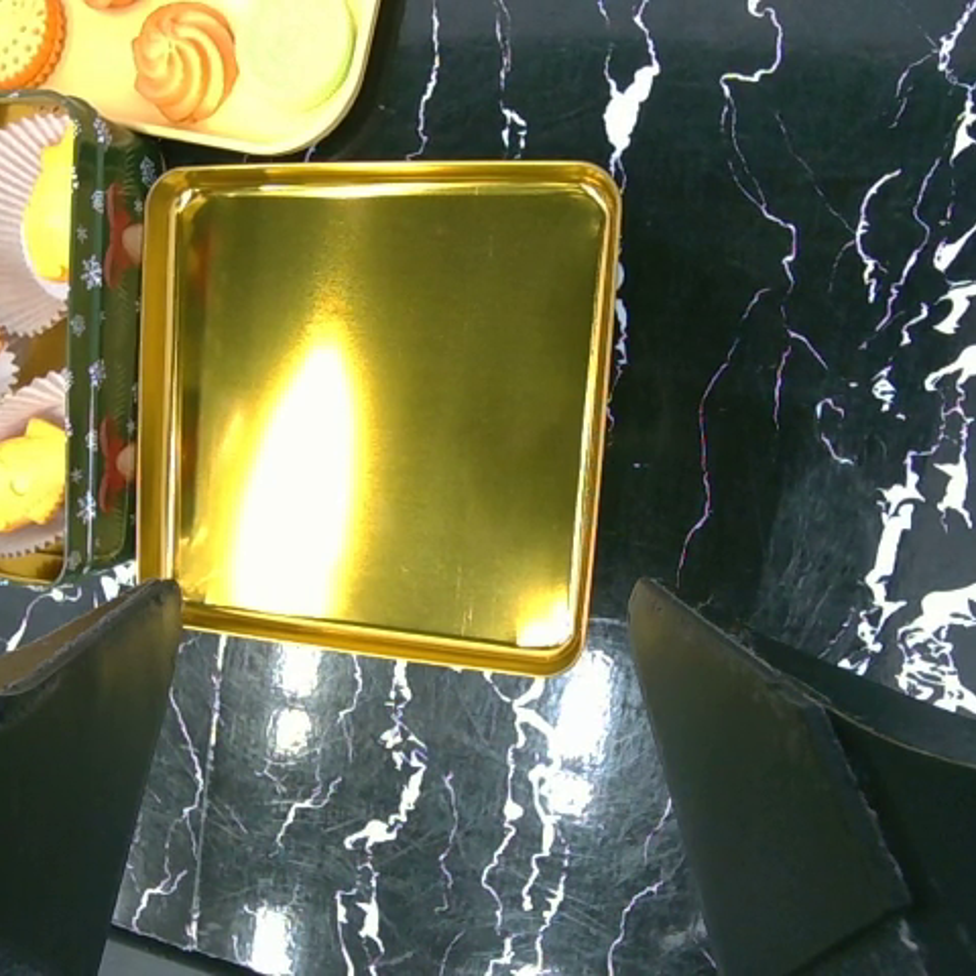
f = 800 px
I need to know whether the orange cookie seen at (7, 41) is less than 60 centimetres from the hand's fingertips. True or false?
True
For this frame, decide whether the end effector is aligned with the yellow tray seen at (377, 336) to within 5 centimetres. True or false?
False
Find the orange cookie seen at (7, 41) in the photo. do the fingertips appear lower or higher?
Lower
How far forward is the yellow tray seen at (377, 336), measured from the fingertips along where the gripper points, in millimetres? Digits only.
153
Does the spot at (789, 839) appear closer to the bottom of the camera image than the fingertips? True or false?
True
